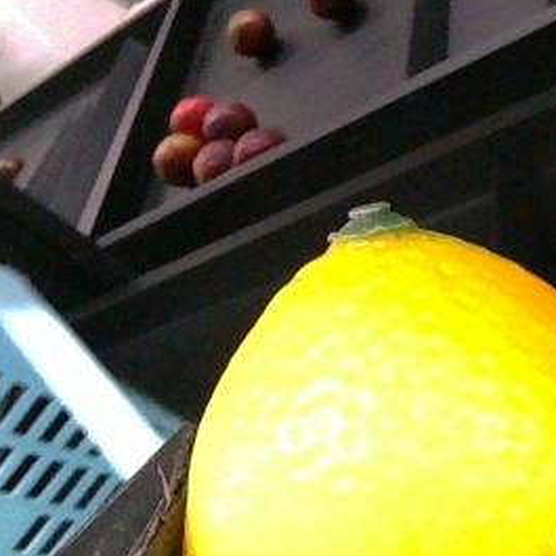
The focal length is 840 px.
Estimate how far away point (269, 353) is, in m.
0.086
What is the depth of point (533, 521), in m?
0.069
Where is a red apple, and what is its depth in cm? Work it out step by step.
Location: (173, 158)
Opposite edges: (168, 183), (182, 133)
Size in the image = √((182 − 168)² + (183 − 133)²) = 52 px
Physical size ≈ 7.3 cm
Distance = focal length × physical size ÷ size in the image = 840 × 7.3 ÷ 52 = 117.9 cm
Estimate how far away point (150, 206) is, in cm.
121.3
